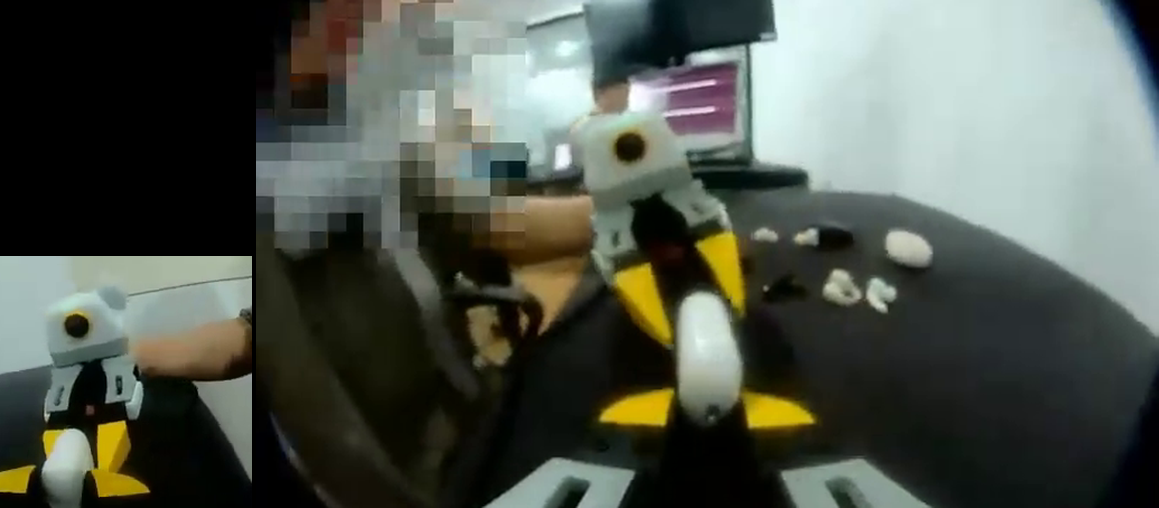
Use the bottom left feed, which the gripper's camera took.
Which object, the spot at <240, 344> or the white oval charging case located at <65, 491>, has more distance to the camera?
The spot at <240, 344>.
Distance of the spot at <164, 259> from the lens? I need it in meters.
0.606 meters.
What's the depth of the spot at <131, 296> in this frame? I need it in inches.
25.1 inches.
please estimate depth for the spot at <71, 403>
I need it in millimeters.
205 millimeters.
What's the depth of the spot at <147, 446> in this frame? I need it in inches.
7.7 inches.
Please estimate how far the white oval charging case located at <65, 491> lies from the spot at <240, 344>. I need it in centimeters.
28.1 centimeters.
